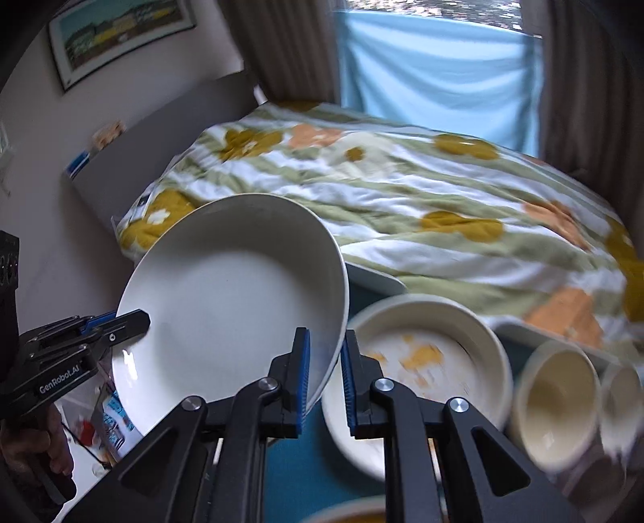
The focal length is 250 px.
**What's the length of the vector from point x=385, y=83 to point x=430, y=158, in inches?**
About 26.1 in

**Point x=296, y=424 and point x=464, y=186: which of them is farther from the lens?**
Point x=464, y=186

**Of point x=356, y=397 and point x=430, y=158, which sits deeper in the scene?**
Point x=430, y=158

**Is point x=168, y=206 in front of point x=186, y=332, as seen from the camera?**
No

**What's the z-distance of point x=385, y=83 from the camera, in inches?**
About 38.7 in

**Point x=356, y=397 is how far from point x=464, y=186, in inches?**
About 30.3 in

